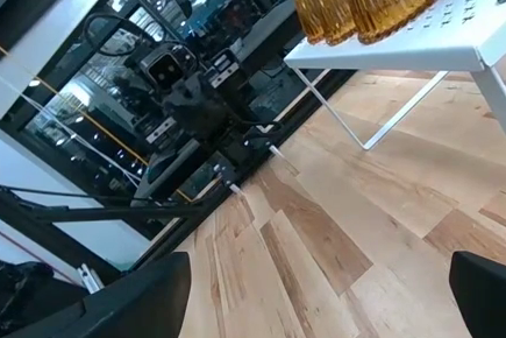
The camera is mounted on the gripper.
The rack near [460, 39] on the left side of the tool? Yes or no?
No.
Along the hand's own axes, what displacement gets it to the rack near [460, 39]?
0.062 m to the right, then 0.064 m up, then 0.080 m forward.
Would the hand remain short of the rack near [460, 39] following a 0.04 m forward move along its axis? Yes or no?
Yes.
